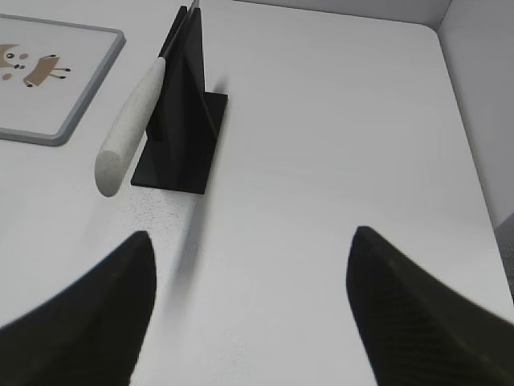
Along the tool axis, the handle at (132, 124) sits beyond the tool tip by 17.1 centimetres.
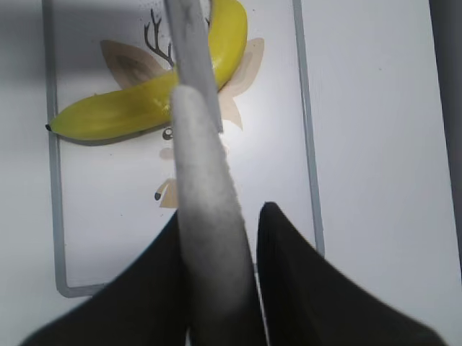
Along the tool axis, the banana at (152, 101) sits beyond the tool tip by 16.6 centimetres.
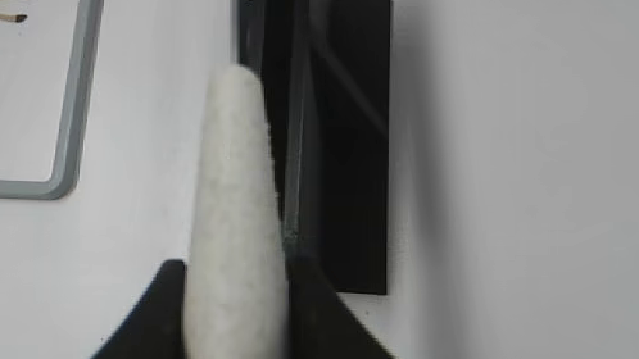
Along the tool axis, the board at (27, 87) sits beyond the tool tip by 25.0 centimetres.
